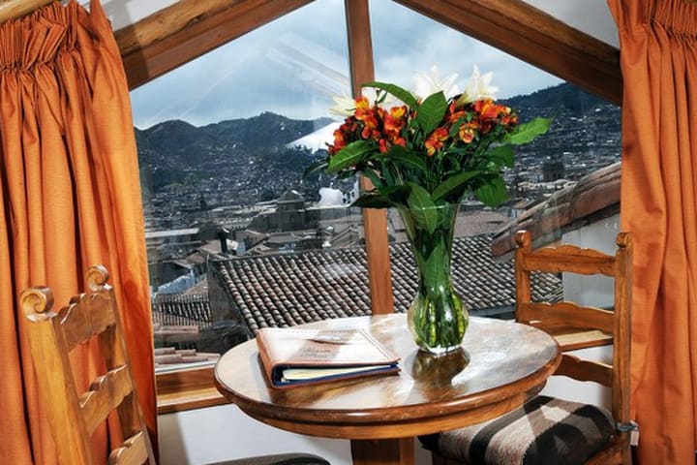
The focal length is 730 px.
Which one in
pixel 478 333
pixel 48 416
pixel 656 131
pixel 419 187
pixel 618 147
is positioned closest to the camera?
pixel 48 416

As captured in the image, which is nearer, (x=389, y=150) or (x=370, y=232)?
(x=389, y=150)

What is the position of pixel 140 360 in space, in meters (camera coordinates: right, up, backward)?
(-0.66, -0.41, -2.32)

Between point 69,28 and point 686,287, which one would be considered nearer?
point 69,28

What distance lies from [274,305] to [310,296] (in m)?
0.14

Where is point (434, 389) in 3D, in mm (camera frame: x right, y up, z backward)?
(182, -334, -1550)

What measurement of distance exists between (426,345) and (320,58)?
4.43 feet

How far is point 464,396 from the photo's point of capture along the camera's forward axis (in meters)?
1.50

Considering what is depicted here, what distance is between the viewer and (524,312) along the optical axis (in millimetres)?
2535

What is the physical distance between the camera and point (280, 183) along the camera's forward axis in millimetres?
2773

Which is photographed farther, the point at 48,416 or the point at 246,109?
the point at 246,109

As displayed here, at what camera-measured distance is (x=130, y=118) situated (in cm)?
227

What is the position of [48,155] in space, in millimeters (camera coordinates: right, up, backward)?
(-898, 231, -2188)

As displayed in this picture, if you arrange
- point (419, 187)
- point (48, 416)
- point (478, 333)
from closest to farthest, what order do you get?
point (48, 416) → point (419, 187) → point (478, 333)

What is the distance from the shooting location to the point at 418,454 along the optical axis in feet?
8.98

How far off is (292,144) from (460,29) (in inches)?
31.8

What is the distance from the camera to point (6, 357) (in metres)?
2.16

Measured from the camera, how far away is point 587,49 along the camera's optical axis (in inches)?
113

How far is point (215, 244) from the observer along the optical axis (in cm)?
273

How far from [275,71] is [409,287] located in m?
0.99

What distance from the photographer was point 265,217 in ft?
9.11

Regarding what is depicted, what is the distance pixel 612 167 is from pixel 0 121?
7.58 feet

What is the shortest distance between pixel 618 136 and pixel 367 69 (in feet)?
3.72
